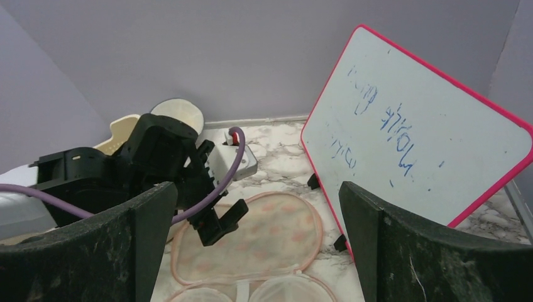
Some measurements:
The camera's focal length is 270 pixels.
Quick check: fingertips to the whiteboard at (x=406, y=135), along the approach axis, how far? Estimated 187 mm.
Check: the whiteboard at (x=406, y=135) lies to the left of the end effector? nope
